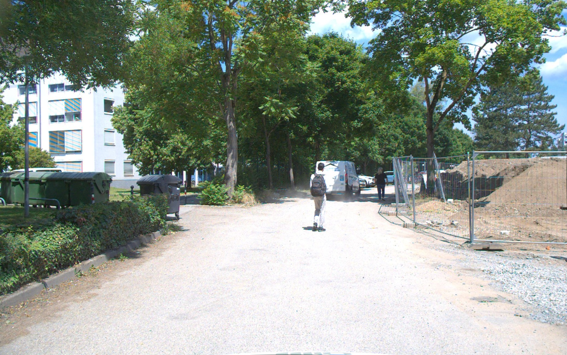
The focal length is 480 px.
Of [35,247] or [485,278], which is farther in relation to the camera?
[485,278]

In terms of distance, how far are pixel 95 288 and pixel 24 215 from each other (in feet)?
33.7

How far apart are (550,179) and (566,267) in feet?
41.6

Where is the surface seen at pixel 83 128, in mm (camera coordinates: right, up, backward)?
(-20995, 4460, -48910)

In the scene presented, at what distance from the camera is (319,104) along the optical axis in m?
31.0

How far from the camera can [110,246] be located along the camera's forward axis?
8.61 meters

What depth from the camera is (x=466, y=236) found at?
11690 millimetres

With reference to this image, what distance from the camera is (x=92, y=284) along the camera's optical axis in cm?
655

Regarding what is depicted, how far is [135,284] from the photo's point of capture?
6.58m

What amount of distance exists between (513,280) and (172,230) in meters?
8.33

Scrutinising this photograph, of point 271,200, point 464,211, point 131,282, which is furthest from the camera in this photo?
point 271,200

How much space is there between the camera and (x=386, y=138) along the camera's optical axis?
57.2 metres

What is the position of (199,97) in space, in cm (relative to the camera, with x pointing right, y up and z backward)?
(-380, 315, -2048)

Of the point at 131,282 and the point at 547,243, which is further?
the point at 547,243

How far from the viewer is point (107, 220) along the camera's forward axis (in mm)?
8382

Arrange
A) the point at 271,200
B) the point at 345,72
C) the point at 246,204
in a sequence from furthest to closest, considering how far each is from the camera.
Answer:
1. the point at 345,72
2. the point at 271,200
3. the point at 246,204

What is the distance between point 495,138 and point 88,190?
71.9m

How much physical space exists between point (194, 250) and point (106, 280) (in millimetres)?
2883

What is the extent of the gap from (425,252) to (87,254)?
6237 mm

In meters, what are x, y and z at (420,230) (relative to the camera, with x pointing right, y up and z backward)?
(3.64, -1.44, -13.06)

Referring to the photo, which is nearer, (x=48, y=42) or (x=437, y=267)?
(x=48, y=42)

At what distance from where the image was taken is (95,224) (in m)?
7.90

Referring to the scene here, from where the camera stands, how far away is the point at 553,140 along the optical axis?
74621 millimetres
